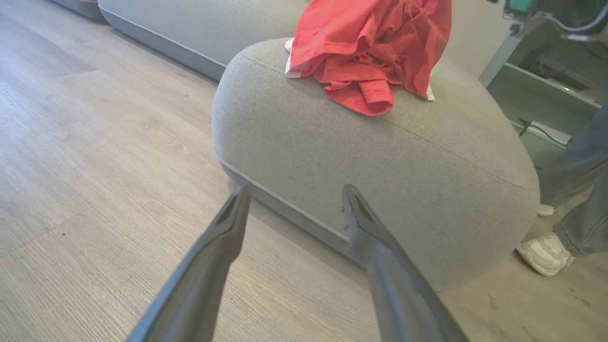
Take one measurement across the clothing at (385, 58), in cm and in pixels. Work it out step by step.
True size ≈ 22.7 cm
Edge pixels: (289, 58), (440, 58)
Size in pixels = 440 − 289 = 151 px
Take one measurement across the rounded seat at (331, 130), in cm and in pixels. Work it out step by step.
True size ≈ 54.7 cm
Edge pixels: (218, 85), (534, 211)
Size in pixels = √((534 − 218)² + (211 − 85)²) = 340 px
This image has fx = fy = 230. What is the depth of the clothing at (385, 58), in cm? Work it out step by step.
Distance from the camera = focal length × true size / size in pixels = 230 × 22.7 / 151 = 34.6 cm
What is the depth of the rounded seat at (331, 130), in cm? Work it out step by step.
Distance from the camera = focal length × true size / size in pixels = 230 × 54.7 / 340 = 37.0 cm
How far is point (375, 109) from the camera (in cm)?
32.7
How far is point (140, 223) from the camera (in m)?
0.472
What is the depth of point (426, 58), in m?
0.328
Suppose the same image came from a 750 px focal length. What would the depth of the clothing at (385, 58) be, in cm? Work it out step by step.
Distance from the camera = focal length × true size / size in pixels = 750 × 22.7 / 151 = 112.7 cm
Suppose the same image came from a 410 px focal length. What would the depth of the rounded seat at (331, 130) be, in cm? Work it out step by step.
Distance from the camera = focal length × true size / size in pixels = 410 × 54.7 / 340 = 66.0 cm
